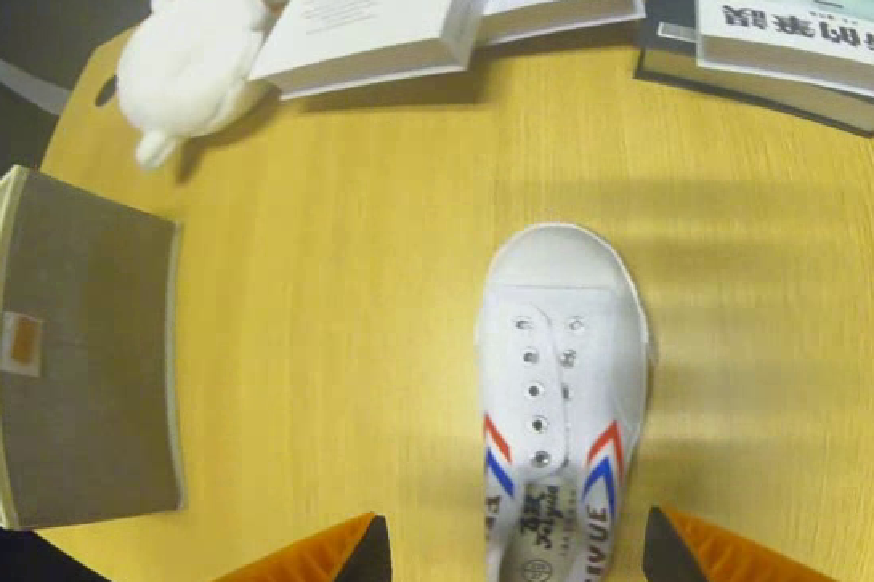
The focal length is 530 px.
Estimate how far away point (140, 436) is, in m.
0.308
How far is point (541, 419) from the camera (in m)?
0.234
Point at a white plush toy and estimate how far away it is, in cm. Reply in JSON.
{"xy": [186, 71], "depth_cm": 29.6}
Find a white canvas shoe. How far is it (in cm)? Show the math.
Position in the image: (560, 424)
Edges: (483, 442), (640, 435)
Size in pixels = √((640 − 483)² + (442 − 435)²) = 157 px
True size ≈ 7.3 cm
Distance from the camera = focal length × true size / size in pixels = 530 × 7.3 / 157 = 24.6 cm
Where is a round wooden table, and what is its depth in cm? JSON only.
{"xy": [836, 327], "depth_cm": 25.6}
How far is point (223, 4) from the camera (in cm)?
29.0
